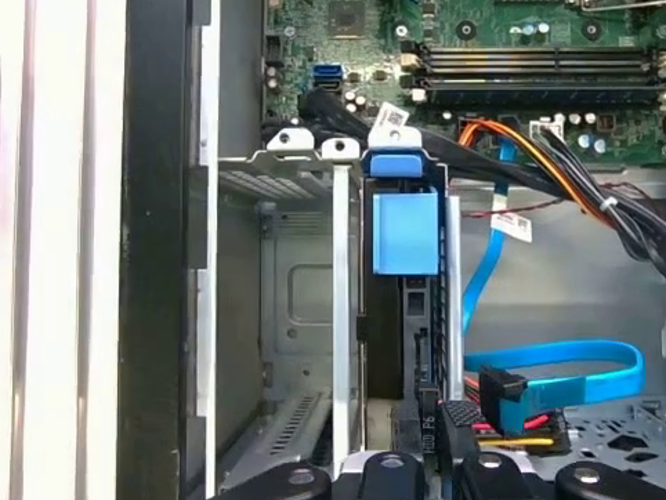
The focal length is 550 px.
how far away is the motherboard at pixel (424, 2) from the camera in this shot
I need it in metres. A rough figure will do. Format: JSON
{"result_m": 0.33}
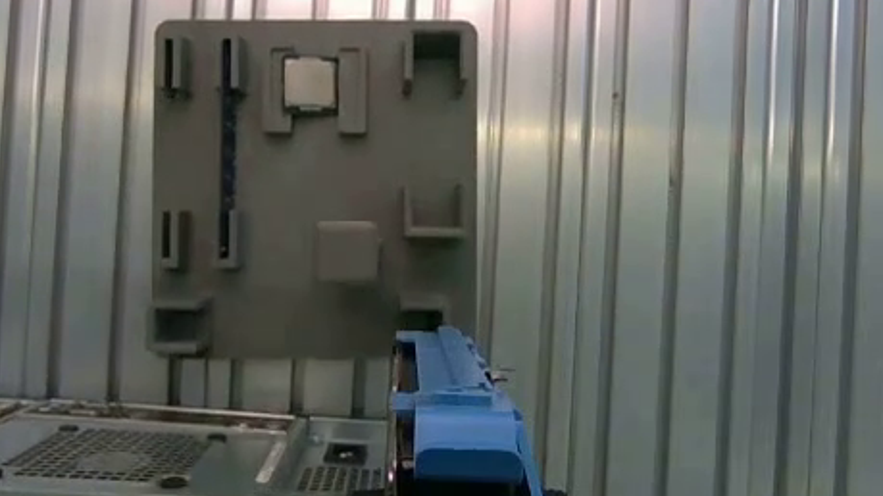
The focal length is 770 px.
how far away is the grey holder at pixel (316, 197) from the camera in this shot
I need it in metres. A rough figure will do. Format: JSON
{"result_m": 0.49}
